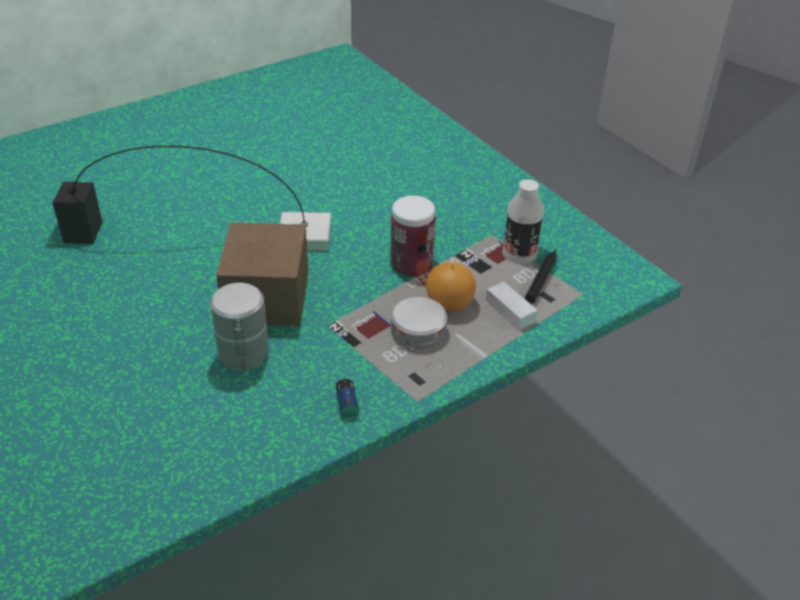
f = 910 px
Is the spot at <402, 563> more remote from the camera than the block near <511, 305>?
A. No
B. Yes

B

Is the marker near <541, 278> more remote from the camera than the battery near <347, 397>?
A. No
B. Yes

B

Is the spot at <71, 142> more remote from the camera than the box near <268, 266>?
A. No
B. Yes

B

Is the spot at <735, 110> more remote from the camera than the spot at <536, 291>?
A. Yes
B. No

A

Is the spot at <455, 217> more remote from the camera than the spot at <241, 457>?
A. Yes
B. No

A

